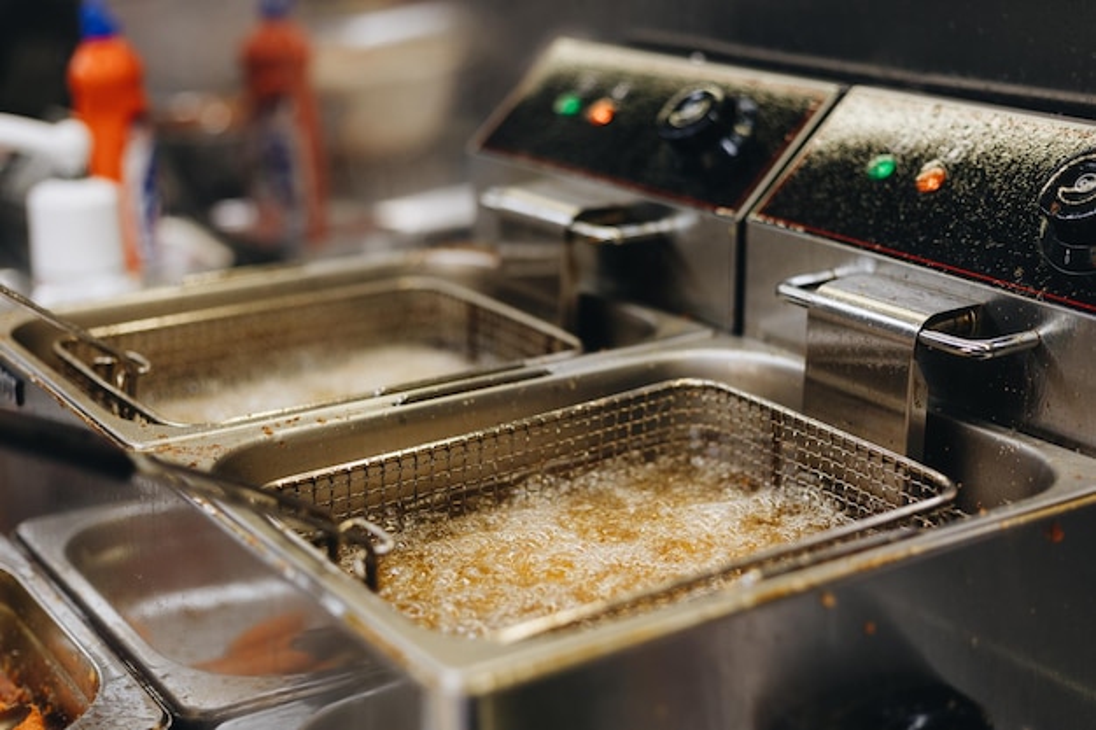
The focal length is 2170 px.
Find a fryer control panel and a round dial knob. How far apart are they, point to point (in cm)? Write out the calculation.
Fryer control panel: at (655, 123), depth ≈ 118.1 cm
Round dial knob: at (708, 123), depth ≈ 112.0 cm
Gap in the image plane ≈ 2.5 cm
Depth gap = 118.1 − 112.0 = 6.1 cm
Straight-line distance = √(gap in the image plane² + depth gap²) = √(2.5² + 6.1²) = 6.6 cm
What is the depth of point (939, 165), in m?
1.035
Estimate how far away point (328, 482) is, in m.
0.977
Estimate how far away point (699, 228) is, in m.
1.131
